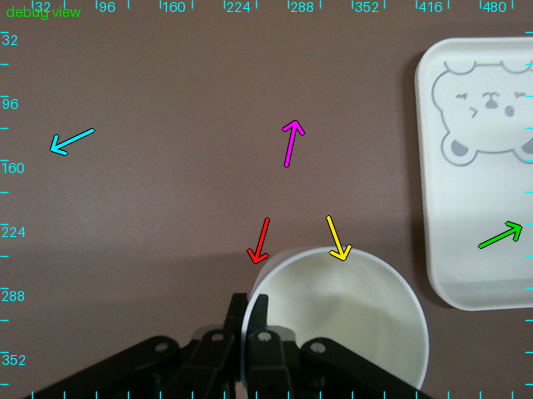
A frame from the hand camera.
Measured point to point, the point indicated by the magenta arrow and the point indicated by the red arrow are 0.118 m apart.
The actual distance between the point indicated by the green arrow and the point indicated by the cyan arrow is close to 0.388 m.
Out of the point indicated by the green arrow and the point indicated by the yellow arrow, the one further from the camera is the point indicated by the green arrow.
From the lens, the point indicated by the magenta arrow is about 0.266 m away.
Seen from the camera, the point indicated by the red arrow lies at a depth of 0.258 m.
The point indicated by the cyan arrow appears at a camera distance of 0.256 m.
